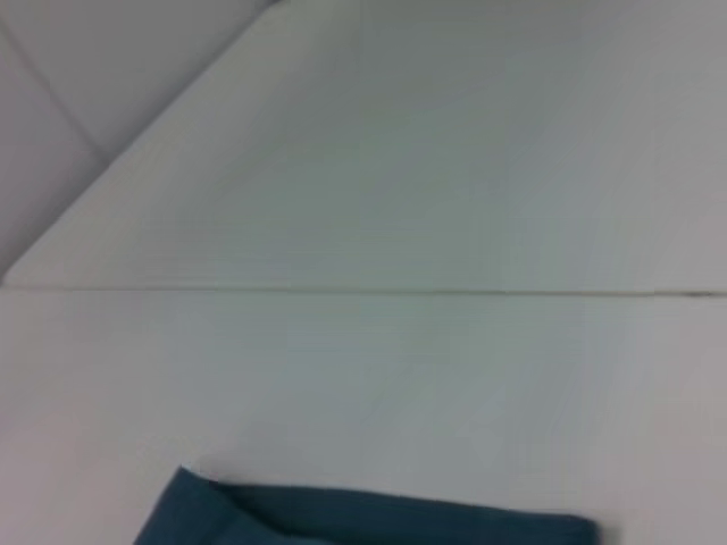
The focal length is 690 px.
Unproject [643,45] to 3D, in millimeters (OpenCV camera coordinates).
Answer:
(204, -172, 520)

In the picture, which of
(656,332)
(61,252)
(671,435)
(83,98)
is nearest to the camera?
(671,435)

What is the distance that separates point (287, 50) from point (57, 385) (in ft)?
1.717

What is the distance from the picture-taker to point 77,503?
16.70 inches

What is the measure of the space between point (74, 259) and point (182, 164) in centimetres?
15.1

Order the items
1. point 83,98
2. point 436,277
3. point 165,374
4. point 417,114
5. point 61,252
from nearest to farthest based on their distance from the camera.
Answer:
point 436,277 < point 165,374 < point 417,114 < point 61,252 < point 83,98

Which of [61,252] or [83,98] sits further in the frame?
[83,98]

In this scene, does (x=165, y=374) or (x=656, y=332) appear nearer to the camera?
(x=656, y=332)

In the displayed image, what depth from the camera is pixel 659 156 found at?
42.0 centimetres

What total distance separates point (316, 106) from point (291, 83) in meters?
0.097

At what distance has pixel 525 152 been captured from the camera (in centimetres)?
48.4

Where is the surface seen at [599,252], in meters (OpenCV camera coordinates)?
(0.126, -0.013, 0.382)

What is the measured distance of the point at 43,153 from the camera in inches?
32.51

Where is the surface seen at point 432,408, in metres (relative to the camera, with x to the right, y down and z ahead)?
(0.032, 0.068, 0.353)

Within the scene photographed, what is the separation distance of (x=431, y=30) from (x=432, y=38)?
2.1cm

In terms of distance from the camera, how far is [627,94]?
48.2 cm

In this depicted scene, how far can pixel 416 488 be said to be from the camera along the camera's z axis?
323mm

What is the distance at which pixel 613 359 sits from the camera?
327 millimetres

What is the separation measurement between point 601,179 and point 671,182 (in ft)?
0.138

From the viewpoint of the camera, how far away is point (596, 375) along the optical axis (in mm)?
325

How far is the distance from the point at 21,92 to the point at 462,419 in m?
0.700

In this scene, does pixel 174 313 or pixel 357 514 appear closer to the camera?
pixel 357 514

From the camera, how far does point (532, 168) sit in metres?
0.467
